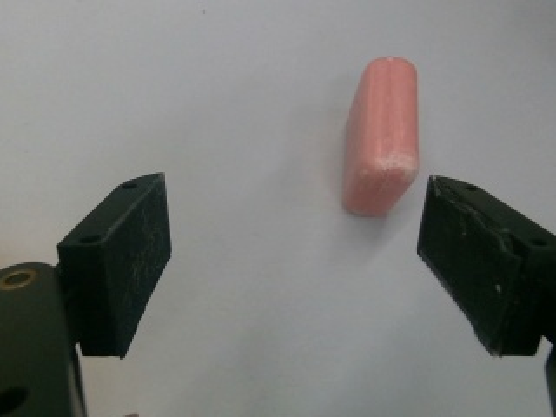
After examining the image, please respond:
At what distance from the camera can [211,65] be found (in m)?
0.270

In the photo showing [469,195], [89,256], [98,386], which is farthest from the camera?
[98,386]

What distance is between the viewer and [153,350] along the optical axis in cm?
19.1

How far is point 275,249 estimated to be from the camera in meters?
0.215

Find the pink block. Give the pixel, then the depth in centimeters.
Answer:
(381, 134), 18.5 centimeters

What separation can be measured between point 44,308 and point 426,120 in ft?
0.810

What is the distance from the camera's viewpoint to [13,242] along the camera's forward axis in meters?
0.213

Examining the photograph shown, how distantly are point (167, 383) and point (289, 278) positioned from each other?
81 millimetres

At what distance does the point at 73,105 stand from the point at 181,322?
16.7 centimetres

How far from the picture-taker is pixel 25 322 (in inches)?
2.38

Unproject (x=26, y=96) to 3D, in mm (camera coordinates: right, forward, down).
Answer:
(-173, 255, -77)

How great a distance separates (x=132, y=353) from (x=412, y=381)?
0.465 ft

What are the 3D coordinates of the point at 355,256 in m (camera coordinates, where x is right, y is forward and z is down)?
(0.044, 0.214, 0.027)

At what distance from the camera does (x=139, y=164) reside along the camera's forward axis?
235mm

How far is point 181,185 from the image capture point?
0.755ft

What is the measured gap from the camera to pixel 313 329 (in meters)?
0.197

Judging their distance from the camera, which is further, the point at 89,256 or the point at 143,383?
the point at 143,383

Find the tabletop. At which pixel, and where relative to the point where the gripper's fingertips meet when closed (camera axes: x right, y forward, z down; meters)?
(251, 79), offset (-0.022, 0.158, -0.087)

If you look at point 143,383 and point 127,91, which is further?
point 127,91
